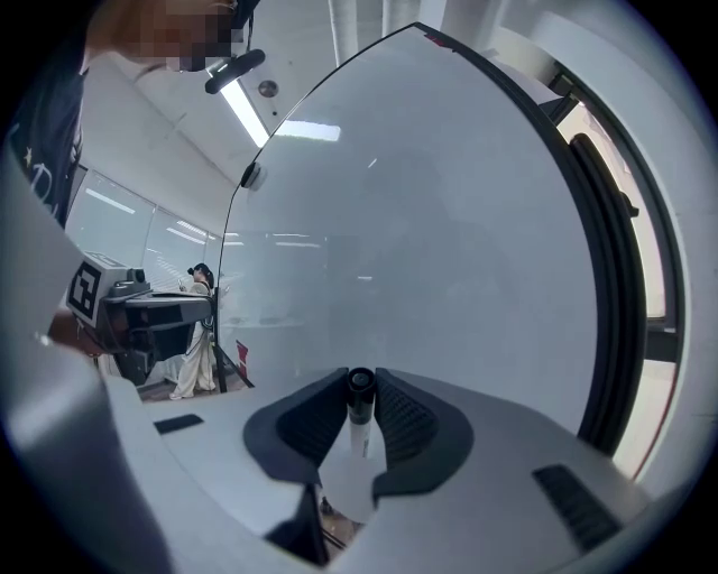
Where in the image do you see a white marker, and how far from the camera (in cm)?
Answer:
(x=360, y=417), 10.3 centimetres
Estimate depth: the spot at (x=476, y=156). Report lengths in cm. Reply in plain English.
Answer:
The spot at (x=476, y=156) sits 10.5 centimetres from the camera.
